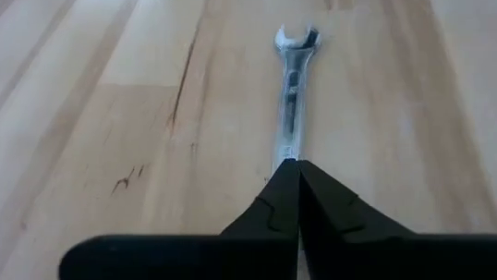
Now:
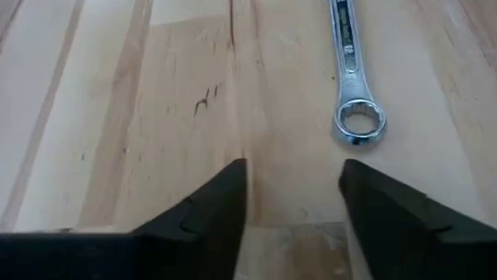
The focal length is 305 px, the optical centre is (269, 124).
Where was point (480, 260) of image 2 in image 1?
on the gripper
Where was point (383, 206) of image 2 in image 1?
on the gripper
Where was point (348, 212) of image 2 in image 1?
on the gripper
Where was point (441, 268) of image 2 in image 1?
on the gripper
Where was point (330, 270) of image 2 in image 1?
out of view
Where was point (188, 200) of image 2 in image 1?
on the gripper
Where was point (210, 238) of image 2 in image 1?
on the gripper
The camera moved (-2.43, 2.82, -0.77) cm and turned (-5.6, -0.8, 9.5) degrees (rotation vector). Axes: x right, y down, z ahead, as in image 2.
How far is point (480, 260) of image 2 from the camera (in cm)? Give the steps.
Same point in image 1: it moves with the camera, so can't triangulate
Estimated depth ~ 4.7 cm
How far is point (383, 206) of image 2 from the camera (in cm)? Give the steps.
Same point in image 1: it moves with the camera, so can't triangulate
Estimated depth ~ 7.8 cm
